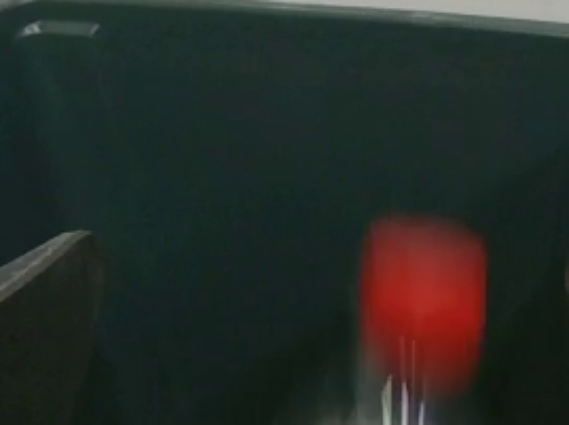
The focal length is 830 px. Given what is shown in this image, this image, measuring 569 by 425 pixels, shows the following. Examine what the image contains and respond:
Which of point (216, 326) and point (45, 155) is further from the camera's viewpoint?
point (216, 326)

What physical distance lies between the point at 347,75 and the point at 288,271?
11.4 centimetres

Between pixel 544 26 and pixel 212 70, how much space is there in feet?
0.478

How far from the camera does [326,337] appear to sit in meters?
0.433

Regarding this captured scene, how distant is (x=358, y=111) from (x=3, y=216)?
6.72 inches

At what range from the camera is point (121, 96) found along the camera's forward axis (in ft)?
1.303

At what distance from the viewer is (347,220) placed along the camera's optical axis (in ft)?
1.277

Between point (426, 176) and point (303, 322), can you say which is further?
point (303, 322)

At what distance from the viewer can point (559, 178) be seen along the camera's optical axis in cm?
34.0

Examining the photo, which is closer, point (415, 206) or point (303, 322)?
point (415, 206)

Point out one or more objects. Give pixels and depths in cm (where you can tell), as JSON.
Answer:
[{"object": "bin", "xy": [350, 17], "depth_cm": 33.6}, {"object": "red-capped bottle", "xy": [424, 303]}]

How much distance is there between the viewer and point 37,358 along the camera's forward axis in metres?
0.125

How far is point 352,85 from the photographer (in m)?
0.351

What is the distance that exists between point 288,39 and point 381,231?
0.100m

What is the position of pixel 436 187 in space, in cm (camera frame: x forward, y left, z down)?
(36.3, -6.7, -1.1)

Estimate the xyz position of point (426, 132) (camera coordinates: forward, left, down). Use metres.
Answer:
(0.350, -0.061, -0.034)

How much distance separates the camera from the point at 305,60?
352 mm

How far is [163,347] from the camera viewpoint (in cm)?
47.7
